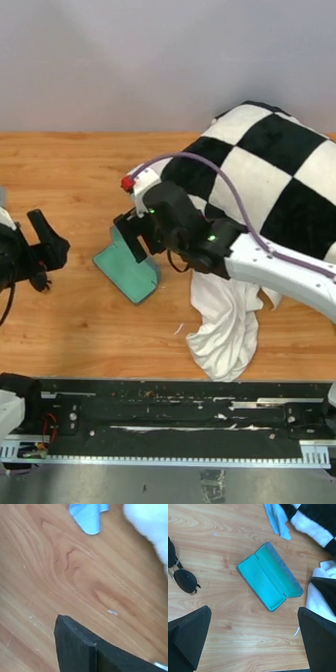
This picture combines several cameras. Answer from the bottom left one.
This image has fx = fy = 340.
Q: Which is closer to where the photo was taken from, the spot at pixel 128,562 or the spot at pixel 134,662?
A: the spot at pixel 134,662
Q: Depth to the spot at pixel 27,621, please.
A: 0.325 m
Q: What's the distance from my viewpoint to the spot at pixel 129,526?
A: 0.371 m
